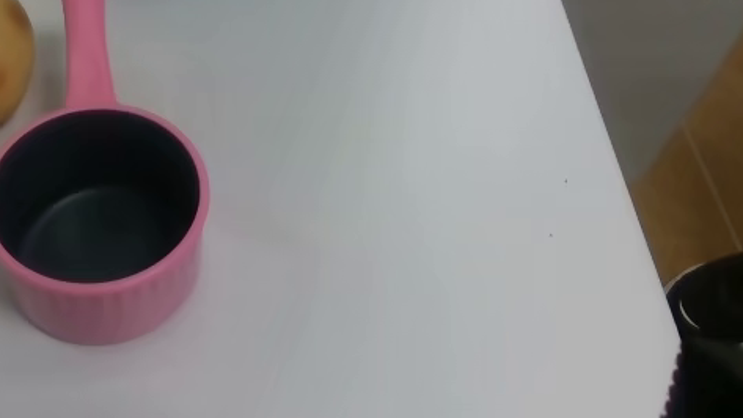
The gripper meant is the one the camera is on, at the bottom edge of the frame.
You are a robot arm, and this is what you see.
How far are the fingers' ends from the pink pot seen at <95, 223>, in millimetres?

263 mm

